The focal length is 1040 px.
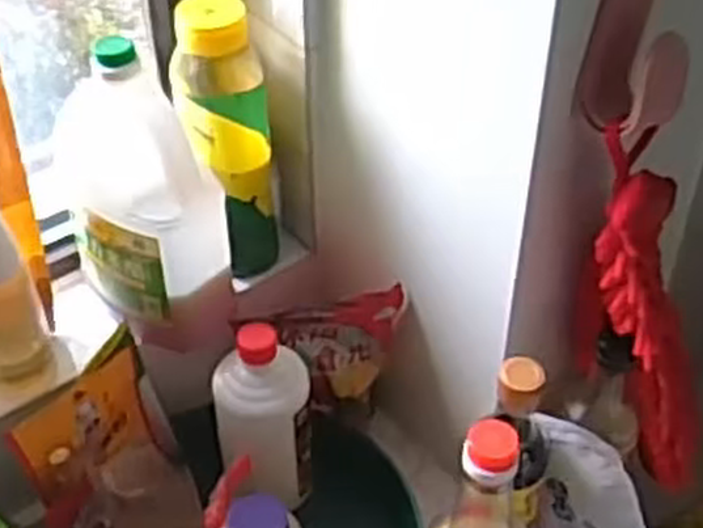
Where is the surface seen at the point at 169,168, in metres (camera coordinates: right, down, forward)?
(-0.131, -0.069, 0.756)

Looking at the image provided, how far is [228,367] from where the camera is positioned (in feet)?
2.70

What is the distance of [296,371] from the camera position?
2.681 ft

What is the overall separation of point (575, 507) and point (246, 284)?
32.8cm

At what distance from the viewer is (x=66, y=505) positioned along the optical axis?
785 millimetres

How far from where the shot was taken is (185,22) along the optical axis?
79.3 cm

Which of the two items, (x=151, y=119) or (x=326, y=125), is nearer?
(x=151, y=119)

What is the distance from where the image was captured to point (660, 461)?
804 mm

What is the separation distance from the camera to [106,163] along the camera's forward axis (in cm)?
75.4

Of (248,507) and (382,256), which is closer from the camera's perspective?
(248,507)

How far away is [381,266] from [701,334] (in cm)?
29.5

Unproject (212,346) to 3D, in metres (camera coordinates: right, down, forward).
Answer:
(-0.116, 0.069, 0.878)

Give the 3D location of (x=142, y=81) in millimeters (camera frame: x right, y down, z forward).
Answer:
(-147, -128, 735)

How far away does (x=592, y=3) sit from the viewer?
0.61 meters

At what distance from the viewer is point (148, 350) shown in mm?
873

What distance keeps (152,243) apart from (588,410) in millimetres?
365

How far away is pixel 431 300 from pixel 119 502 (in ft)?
0.96

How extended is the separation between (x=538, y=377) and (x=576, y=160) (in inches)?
6.03

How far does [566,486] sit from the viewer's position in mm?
820

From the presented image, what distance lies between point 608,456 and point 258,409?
0.865ft

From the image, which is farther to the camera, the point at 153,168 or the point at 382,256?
the point at 382,256
